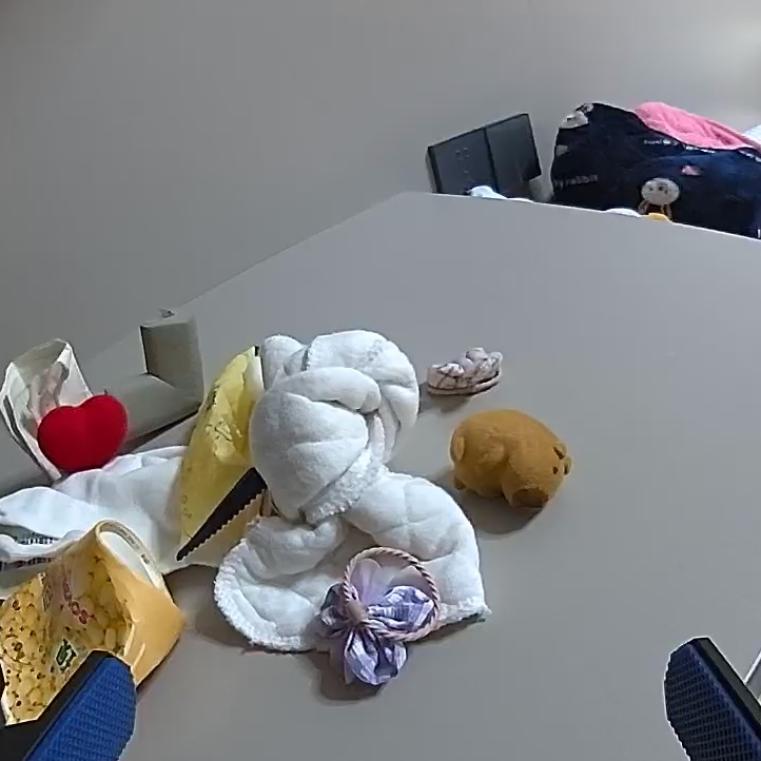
> Looking at the picture, what's the actual width of the brown plush seen at <506, 453>? Measure in mm. Answer in JSON.
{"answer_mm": 46}
> In this picture, how far from the camera is the brown plush seen at <506, 453>? Measure in mm. Answer in JSON.
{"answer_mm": 242}
> the depth at the yellow snack bag seen at <102, 597>? Measure in mm. Answer in JSON.
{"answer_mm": 205}
